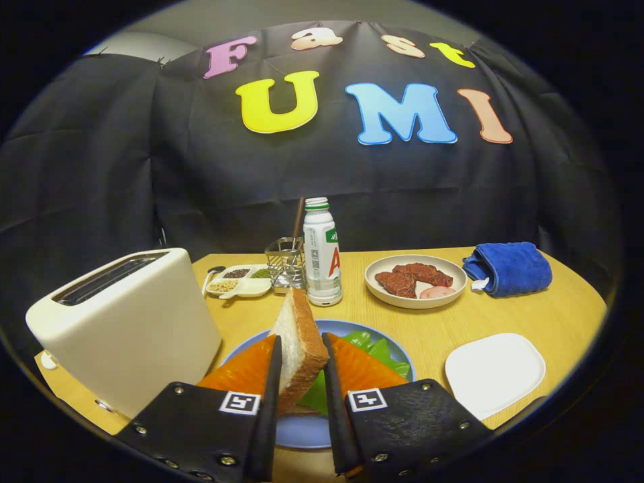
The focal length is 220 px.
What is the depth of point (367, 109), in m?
0.558
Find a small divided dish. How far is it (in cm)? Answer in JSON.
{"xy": [243, 279], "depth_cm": 51.5}
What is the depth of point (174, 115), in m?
0.696
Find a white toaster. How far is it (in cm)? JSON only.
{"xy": [131, 321], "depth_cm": 13.6}
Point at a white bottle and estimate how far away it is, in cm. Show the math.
Location: (322, 251)
Edge pixels: (304, 253), (339, 250)
Span in the image = sqrt((339 - 304)^2 + (253 - 250)^2) = 35 px
Physical span ≈ 6.0 cm
Distance from the camera = focal length * physical span / span in the image = 220 * 6.0 / 35 = 37.7 cm
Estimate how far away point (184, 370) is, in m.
0.186
